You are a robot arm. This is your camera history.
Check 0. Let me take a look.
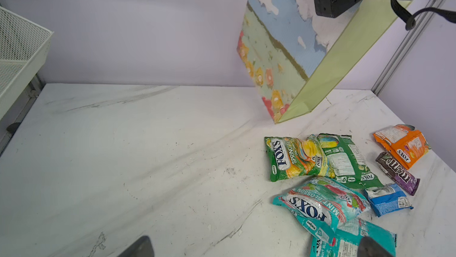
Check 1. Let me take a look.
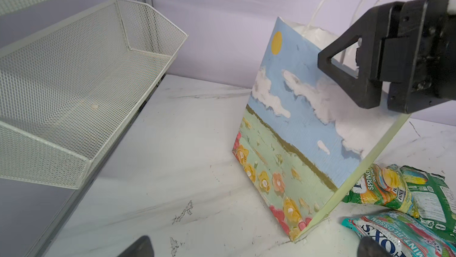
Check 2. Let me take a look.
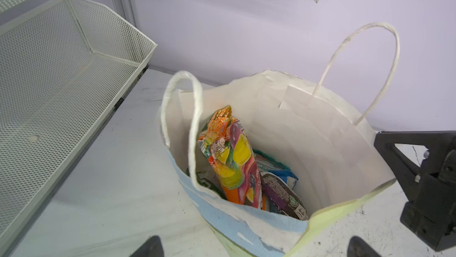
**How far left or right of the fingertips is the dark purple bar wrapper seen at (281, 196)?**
4.2 centimetres to the right

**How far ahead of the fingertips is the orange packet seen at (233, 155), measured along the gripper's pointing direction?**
~15.1 centimetres

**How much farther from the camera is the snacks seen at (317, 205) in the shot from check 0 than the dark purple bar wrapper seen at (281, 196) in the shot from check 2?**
5.5 centimetres

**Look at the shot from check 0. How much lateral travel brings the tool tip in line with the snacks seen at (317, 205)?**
11.7 centimetres to the right

